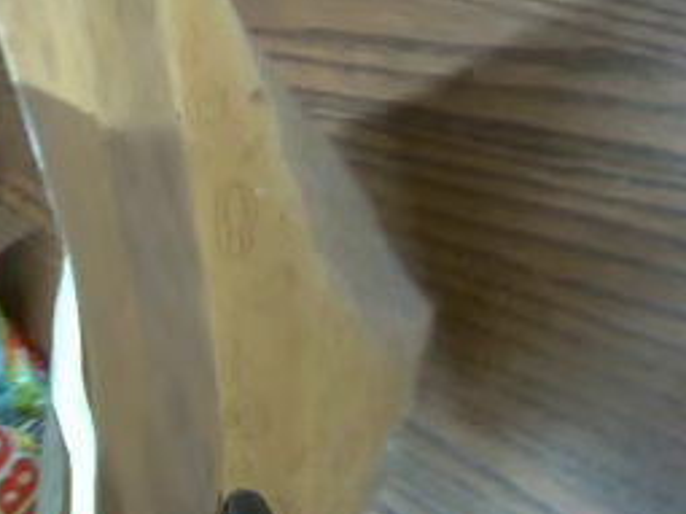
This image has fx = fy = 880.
The difference in camera distance, the spot at x=41, y=262 minus the spot at x=622, y=90, is 11.3 centimeters.
Straight-line distance, the spot at x=41, y=262 to the spot at x=622, y=90: 24.3 centimeters.
The distance from the camera to the spot at x=421, y=485 comes out to 29.0 centimeters.
The range from the camera to the spot at x=681, y=407 is 25.3 centimeters.
Looking through the camera, the spot at x=329, y=160 is about 30.1 centimeters away.
The distance between the lens and the spot at x=563, y=82 is 26.5 centimeters.
Looking through the camera, the spot at x=555, y=168 is about 26.7 centimeters away.
